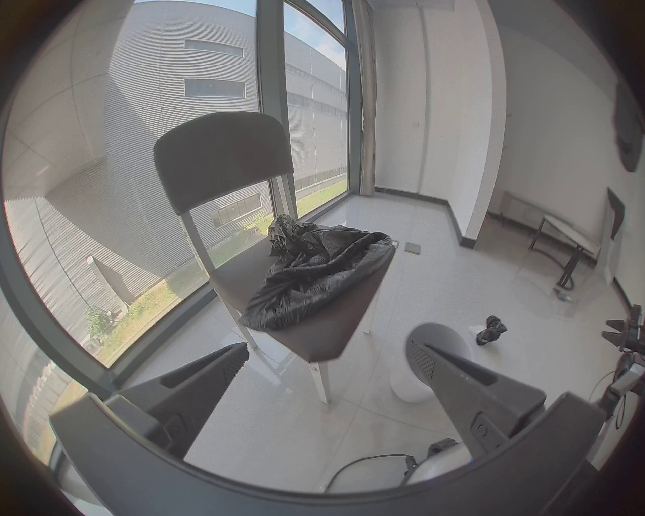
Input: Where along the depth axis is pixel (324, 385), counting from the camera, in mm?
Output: 357 mm.
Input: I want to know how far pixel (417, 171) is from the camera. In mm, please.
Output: 2041 mm.
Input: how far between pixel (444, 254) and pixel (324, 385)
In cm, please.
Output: 126.5 cm.
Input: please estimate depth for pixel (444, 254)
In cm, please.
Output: 115.3 cm.
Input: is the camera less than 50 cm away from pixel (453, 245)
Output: Nope.
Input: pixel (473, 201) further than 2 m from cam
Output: Nope.
